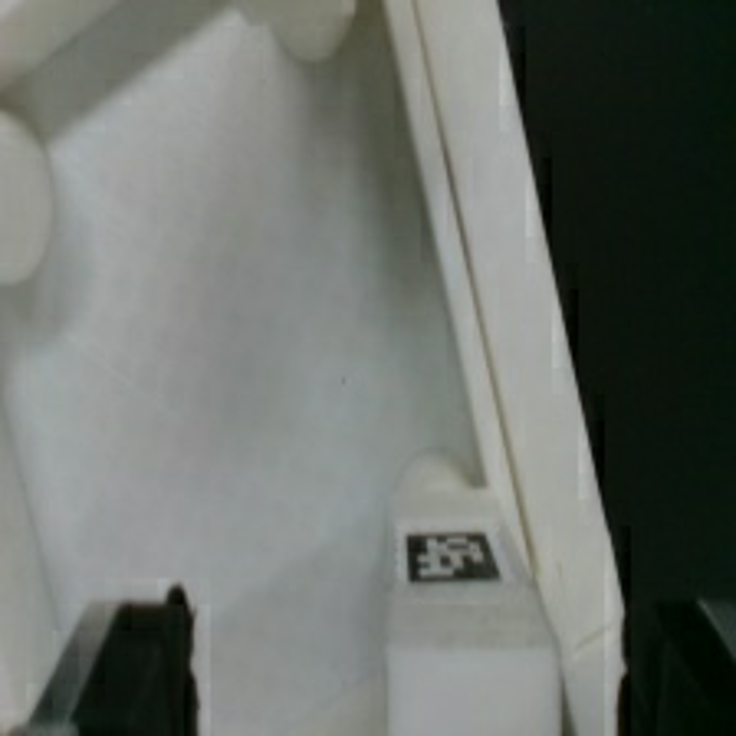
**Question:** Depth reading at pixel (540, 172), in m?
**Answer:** approx. 0.173 meters

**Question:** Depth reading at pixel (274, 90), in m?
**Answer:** approx. 0.175 meters

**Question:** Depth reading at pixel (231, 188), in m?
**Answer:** approx. 0.178 meters

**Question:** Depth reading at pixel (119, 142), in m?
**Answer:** approx. 0.178 meters

